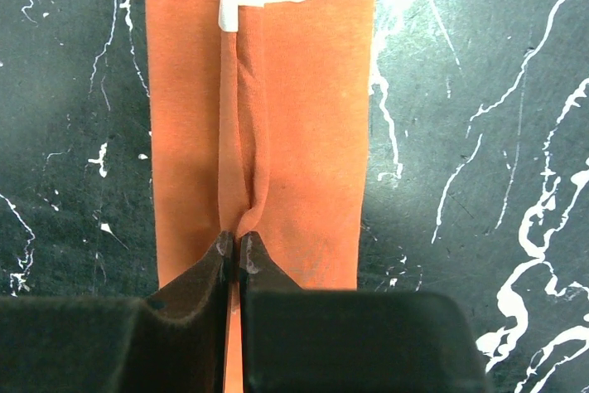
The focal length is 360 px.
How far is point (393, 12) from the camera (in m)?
0.136
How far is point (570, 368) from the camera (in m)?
0.200
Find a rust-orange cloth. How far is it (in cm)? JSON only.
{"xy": [259, 88], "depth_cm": 14.2}
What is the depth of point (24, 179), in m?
0.168
